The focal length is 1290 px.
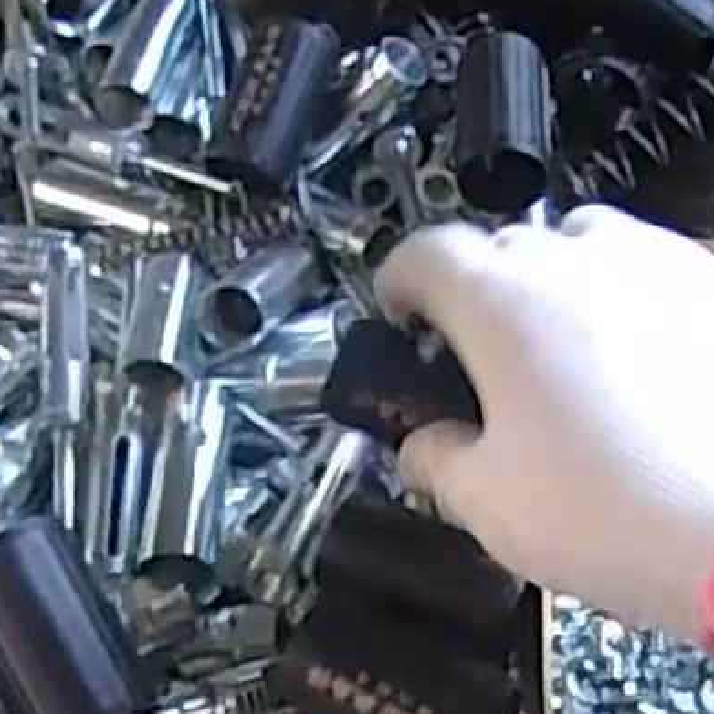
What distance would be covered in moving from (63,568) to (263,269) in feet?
0.49

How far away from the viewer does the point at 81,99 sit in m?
0.56

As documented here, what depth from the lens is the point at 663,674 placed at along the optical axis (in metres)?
0.35

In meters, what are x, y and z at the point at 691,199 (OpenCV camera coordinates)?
(0.116, -0.055, 0.439)

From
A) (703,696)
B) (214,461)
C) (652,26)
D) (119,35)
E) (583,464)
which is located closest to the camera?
(583,464)

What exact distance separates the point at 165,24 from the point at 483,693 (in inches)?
12.59

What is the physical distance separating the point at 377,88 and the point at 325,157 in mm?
40

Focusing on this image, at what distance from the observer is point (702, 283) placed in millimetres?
323

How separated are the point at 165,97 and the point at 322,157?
0.07 metres

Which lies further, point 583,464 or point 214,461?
point 214,461

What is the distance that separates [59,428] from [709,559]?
24.5cm

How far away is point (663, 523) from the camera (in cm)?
27.1

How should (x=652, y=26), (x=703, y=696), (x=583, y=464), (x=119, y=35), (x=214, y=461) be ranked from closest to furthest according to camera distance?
1. (x=583, y=464)
2. (x=703, y=696)
3. (x=214, y=461)
4. (x=652, y=26)
5. (x=119, y=35)

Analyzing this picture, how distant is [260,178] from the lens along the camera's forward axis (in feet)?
1.59

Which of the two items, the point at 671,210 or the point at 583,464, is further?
the point at 671,210

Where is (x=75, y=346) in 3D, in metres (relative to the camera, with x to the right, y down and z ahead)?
(-0.096, -0.004, 0.457)

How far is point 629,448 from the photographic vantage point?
27.6cm

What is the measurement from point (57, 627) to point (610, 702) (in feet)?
0.50

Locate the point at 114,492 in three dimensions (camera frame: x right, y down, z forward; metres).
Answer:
(-0.077, 0.043, 0.421)

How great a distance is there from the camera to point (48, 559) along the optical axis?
0.36m

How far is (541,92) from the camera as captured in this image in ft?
1.50

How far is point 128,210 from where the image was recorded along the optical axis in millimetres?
511
